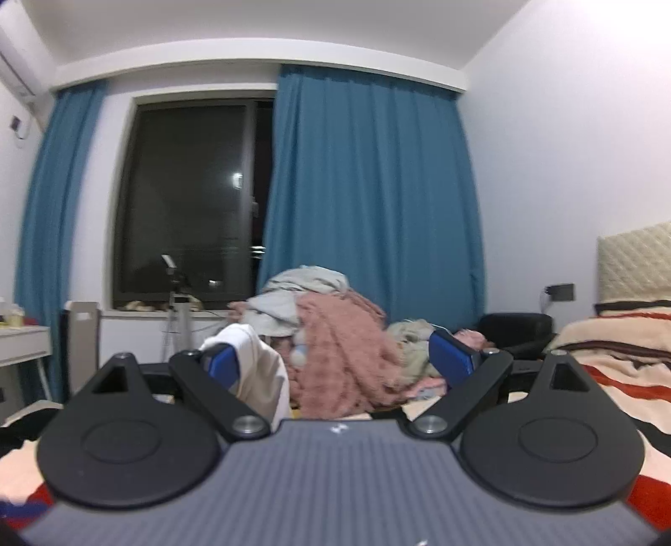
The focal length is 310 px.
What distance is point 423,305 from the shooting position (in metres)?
1.89

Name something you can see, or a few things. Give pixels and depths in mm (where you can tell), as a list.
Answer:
- white garment (260, 374): 128 mm
- black chair (516, 332): 1529 mm
- tripod (176, 303): 1292 mm
- padded headboard (633, 261)
- white desk (21, 340)

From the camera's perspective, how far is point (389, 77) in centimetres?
205.8

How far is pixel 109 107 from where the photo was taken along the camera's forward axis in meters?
1.59

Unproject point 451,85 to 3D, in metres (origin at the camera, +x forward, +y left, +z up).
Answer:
(2.057, -0.870, 1.368)

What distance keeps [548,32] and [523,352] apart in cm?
179.0

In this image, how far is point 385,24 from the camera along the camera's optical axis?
165.5 centimetres

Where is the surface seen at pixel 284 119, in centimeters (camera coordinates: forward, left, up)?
(182.5, 36.0, 90.3)

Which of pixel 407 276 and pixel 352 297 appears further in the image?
pixel 407 276

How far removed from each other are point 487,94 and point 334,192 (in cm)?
134.4

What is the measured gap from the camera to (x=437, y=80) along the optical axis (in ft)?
6.65

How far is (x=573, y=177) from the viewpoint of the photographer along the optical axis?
1.24 m

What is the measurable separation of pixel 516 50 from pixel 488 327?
6.018 ft

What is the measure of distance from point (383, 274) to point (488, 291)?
0.78 m

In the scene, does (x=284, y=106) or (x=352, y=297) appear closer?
(x=352, y=297)

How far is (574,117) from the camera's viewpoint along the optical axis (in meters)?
1.15

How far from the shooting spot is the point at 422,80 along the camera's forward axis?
6.635 ft

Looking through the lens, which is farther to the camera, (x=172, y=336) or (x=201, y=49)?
(x=201, y=49)
